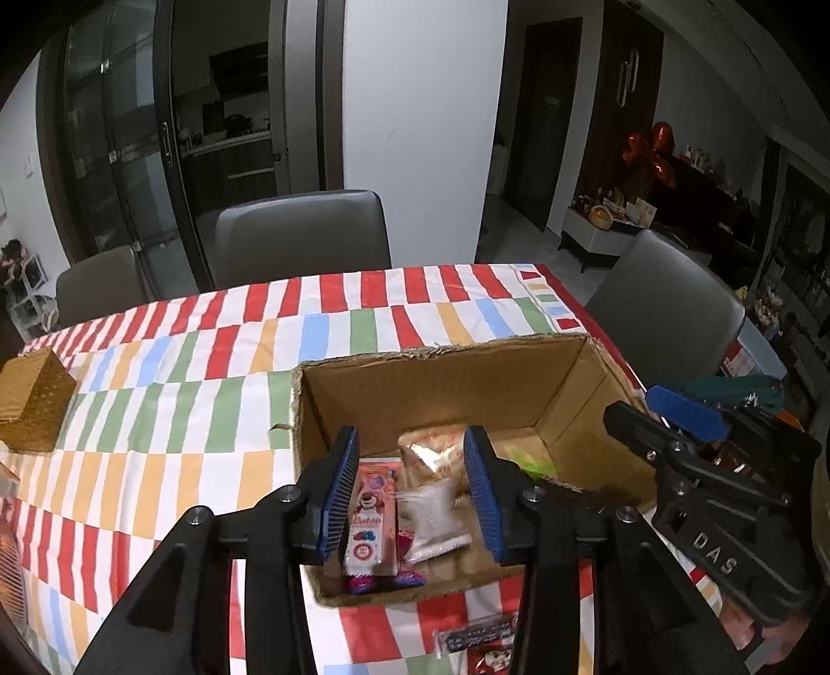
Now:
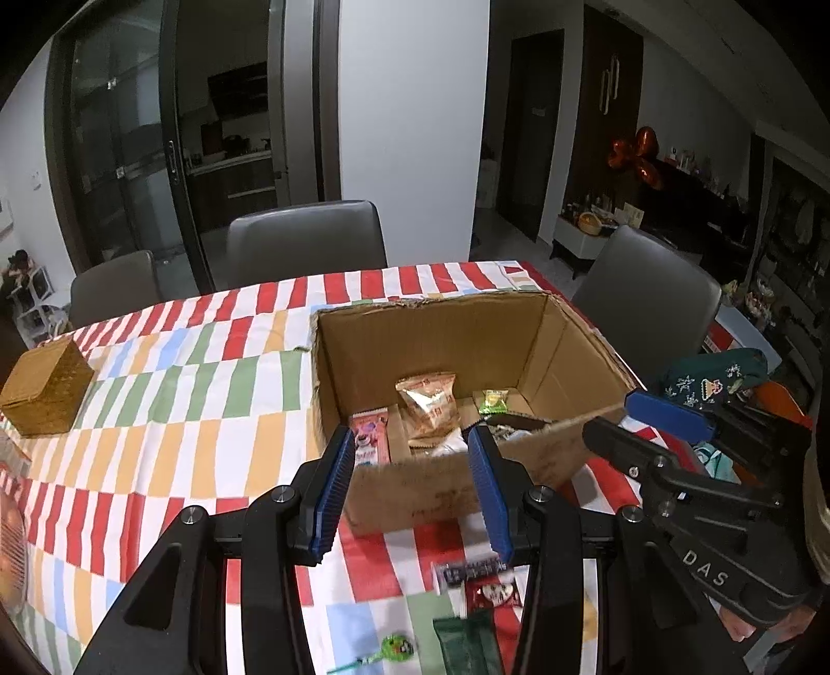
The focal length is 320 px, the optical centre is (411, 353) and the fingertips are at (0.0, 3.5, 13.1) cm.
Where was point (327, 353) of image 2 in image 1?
[315, 405]
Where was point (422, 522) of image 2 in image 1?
[425, 597]
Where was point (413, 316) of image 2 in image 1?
[423, 366]
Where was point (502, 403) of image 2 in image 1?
[518, 448]
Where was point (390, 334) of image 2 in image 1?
[393, 384]
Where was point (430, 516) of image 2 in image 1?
[434, 591]
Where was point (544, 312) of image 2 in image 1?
[579, 356]
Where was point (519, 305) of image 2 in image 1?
[551, 349]
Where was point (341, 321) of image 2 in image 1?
[332, 374]
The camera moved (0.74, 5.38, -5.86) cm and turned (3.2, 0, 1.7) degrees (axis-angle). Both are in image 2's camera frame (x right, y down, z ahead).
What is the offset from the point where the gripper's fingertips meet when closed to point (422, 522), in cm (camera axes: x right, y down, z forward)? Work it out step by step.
Same point in image 1: (425, 597)
Lens distortion: too large to triangulate
Estimated depth ≈ 25.6 cm
Right of the camera ≈ 1.0 cm
Down from the camera ≈ 14.9 cm
From the fingertips = (right, down, depth) - fingertips = (1.0, 14.9, 25.6) - (0.0, 3.5, 13.1) = (1.0, 11.4, 12.5) cm
Between the fingers? no
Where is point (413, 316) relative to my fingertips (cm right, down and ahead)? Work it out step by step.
Same point in image 1: (423, 366)
Lens distortion: small
Without the rotation = (423, 366) rotated by (-3.2, 0, -1.7) degrees = (424, 384)
Disparity in y = 384 - 316 = 68 px
Pixels from centre = 384 - 353 = 31 px
Depth = (focal length * move down - pixels from centre * move ahead) / disparity = (320 * 5.38 - 31 * (-5.86)) / 68 = (1721.6 - (-181.66)) / 68 = 1903.26 / 68 = 28.0 cm
Right of the camera = (x - centre x) * depth / focal length = (413 - 411) * 28.0 / 320 = 0.2 cm
Down from the camera = (y - centre y) * depth / focal length = (316 - 353) * 28.0 / 320 = -3.2 cm
From the fingertips = (right, down, depth) - fingertips = (0.2, -3.2, 28.0) - (0.0, 3.5, 13.1) = (0.2, -6.7, 14.9) cm
Between the fingers? no
